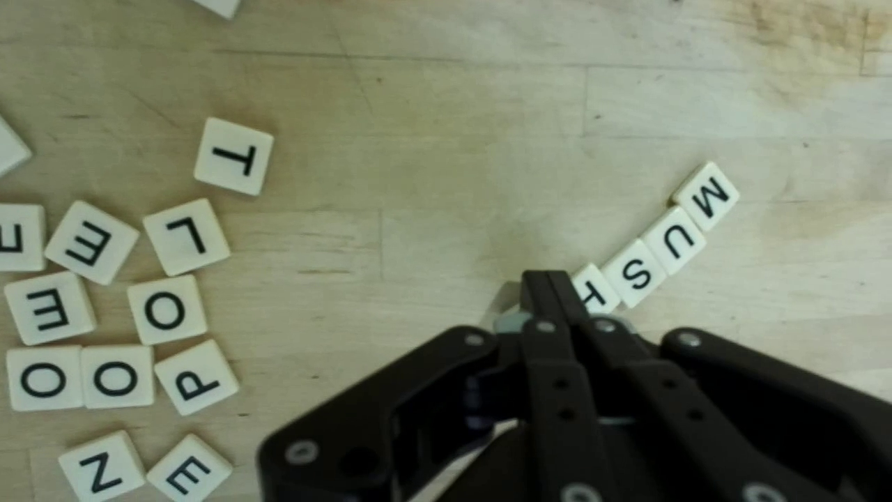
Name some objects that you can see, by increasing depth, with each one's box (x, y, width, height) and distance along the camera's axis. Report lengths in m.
1. white letter tile: [0, 117, 32, 59]; 0.139 m
2. white letter tile: [0, 204, 46, 68]; 0.141 m
3. white letter tile: [4, 272, 92, 74]; 0.145 m
4. white letter tile: [45, 201, 94, 84]; 0.145 m
5. white letter tile: [6, 346, 78, 65]; 0.148 m
6. white letter tile: [194, 118, 80, 78]; 0.149 m
7. white letter tile: [144, 199, 86, 77]; 0.150 m
8. white letter tile: [81, 344, 74, 65]; 0.151 m
9. white letter tile: [128, 275, 80, 70]; 0.152 m
10. white letter tile: [59, 430, 87, 72]; 0.155 m
11. white letter tile: [155, 340, 84, 76]; 0.156 m
12. white letter tile: [146, 434, 87, 68]; 0.160 m
13. white letter tile: [603, 239, 64, 69]; 0.180 m
14. white letter tile: [672, 162, 68, 69]; 0.181 m
15. white letter tile: [642, 206, 64, 69]; 0.181 m

